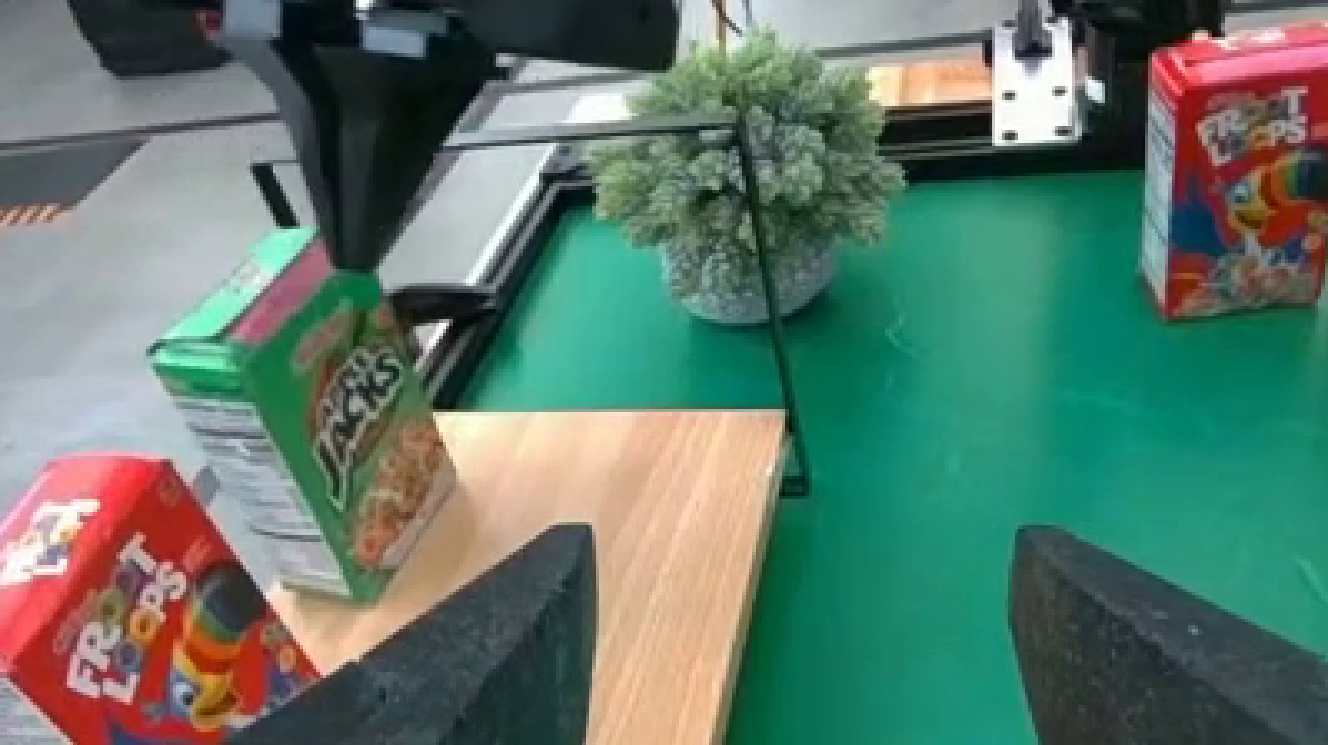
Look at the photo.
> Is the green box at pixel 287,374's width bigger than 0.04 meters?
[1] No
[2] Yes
2
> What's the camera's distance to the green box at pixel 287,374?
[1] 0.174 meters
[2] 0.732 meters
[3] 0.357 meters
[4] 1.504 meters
3
